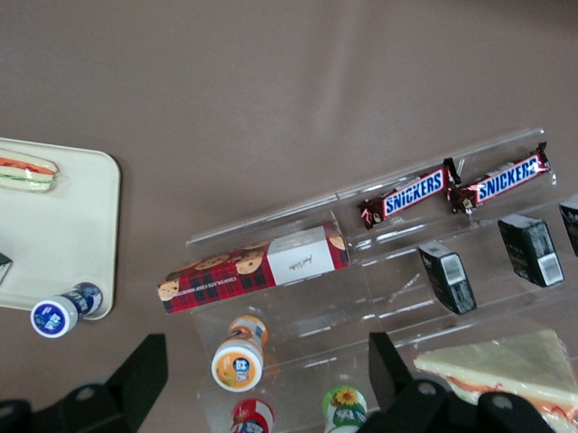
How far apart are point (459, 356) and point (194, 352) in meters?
0.394

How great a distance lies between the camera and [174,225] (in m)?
0.531

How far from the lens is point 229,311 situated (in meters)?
0.540

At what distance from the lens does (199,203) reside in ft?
1.720

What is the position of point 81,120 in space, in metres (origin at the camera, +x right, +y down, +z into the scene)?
(-0.316, -0.145, 0.516)

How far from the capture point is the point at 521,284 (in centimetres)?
50.8

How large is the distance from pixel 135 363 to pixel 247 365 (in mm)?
278

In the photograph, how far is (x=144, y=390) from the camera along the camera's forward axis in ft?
0.387

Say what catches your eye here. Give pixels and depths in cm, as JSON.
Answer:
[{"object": "tray", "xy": [54, 240], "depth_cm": 54.3}]

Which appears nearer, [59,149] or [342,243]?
[342,243]

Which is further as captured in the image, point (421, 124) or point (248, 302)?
point (248, 302)

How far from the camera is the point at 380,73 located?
0.485 m

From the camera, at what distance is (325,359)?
1.585 ft

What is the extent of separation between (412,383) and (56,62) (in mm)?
622

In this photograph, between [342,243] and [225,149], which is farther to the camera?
[225,149]

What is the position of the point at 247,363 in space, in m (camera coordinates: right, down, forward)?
(-0.048, 0.157, 0.370)

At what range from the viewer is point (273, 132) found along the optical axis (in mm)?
504

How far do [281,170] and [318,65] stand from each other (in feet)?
0.515
